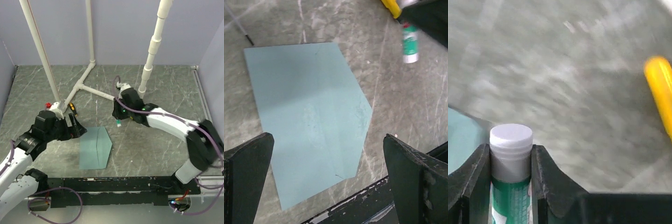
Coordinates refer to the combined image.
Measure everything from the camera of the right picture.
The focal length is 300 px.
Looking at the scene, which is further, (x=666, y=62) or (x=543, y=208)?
(x=666, y=62)

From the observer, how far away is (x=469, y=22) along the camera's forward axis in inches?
10.00

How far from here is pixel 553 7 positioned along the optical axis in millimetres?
244

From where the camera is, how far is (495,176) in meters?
0.14

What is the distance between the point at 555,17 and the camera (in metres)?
0.24

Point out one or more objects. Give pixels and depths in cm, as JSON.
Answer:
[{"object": "glue stick", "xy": [510, 220], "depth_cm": 14.5}]

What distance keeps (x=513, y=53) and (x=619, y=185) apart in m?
0.14

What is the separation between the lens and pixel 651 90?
0.745 feet

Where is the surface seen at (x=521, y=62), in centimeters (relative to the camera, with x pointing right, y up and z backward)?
(-3.3, 4.1, -24.9)

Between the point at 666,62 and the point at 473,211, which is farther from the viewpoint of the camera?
the point at 666,62

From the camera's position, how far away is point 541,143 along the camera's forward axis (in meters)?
0.25

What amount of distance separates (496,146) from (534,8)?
15.2 cm

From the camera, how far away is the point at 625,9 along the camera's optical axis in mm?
236

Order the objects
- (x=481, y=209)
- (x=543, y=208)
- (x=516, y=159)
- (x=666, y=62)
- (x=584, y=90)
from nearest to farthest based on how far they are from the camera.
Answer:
(x=543, y=208), (x=481, y=209), (x=516, y=159), (x=666, y=62), (x=584, y=90)

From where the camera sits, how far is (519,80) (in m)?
0.25

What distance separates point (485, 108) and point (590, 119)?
0.09 metres

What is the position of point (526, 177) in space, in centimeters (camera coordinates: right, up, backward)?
(-1.6, -3.0, -13.9)

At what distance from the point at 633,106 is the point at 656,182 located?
2.36 inches
